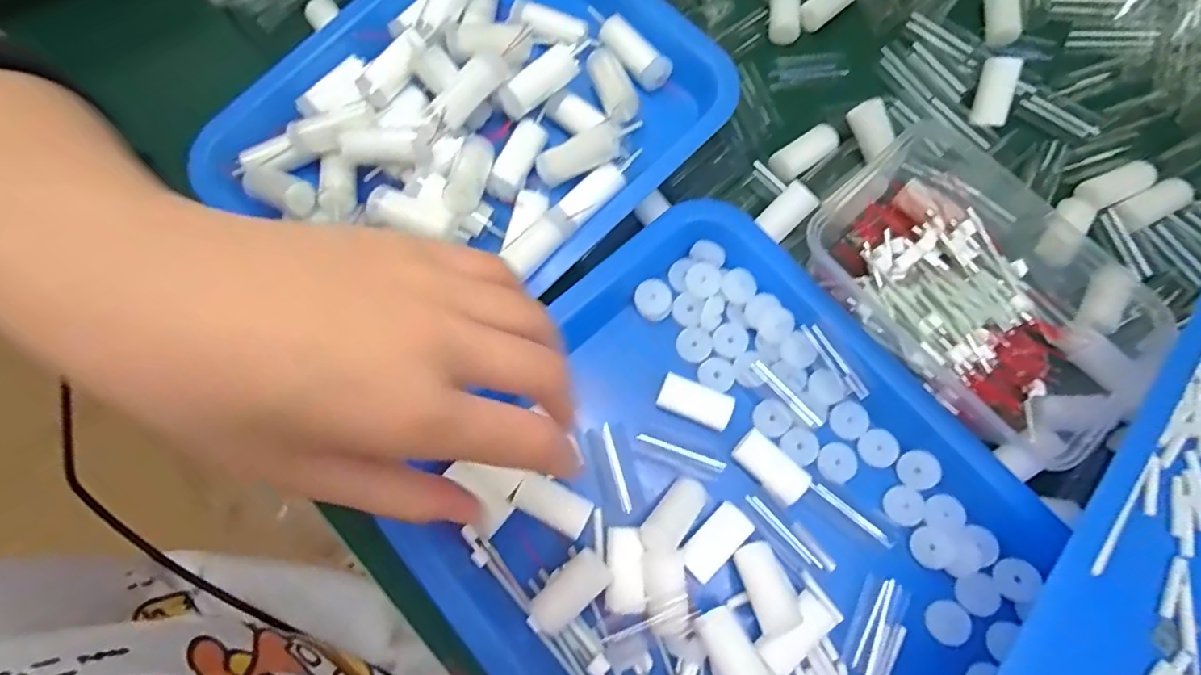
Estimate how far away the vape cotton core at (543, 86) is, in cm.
33.3
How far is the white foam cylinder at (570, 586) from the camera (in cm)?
29.0
